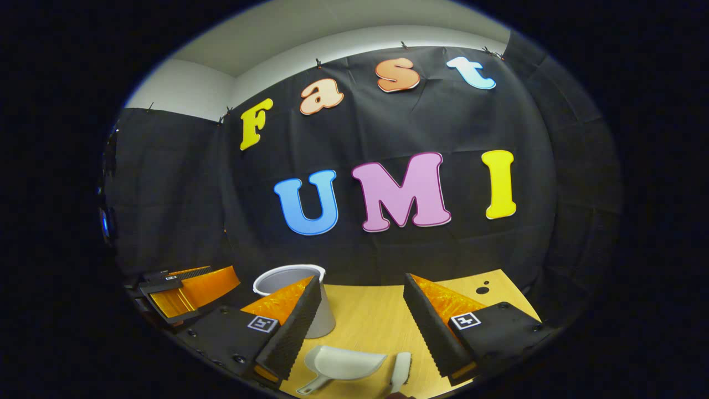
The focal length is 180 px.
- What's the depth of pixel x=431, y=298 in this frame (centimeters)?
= 9.6
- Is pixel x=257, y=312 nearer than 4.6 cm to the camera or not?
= No.
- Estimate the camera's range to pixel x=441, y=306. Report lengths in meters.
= 0.083
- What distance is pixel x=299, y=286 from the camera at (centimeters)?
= 12.3
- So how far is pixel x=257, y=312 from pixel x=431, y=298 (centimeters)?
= 11.4
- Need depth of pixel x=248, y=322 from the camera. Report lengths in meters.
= 0.061
